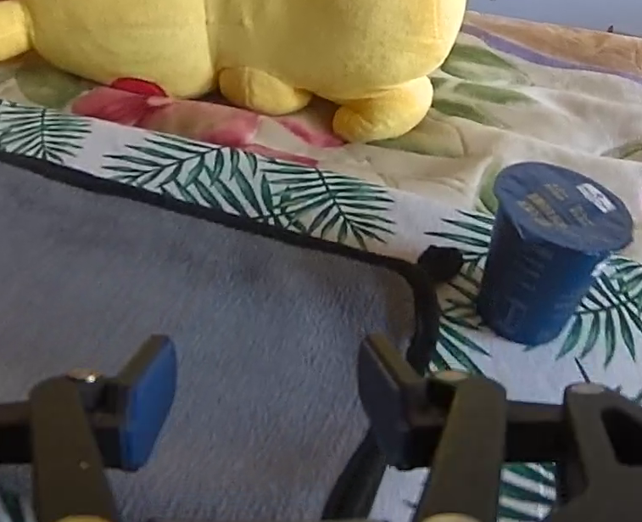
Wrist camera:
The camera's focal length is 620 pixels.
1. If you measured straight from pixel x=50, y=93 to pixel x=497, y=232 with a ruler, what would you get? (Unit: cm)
Around 36.9 centimeters, point to point.
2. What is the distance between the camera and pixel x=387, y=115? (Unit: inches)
Depth: 18.3 inches.
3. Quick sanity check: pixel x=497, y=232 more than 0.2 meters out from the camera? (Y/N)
Y
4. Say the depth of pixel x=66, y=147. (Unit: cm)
About 37.5 centimeters from the camera.
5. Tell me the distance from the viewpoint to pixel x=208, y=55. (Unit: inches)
18.2 inches from the camera.
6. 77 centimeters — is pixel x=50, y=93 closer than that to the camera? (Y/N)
Y
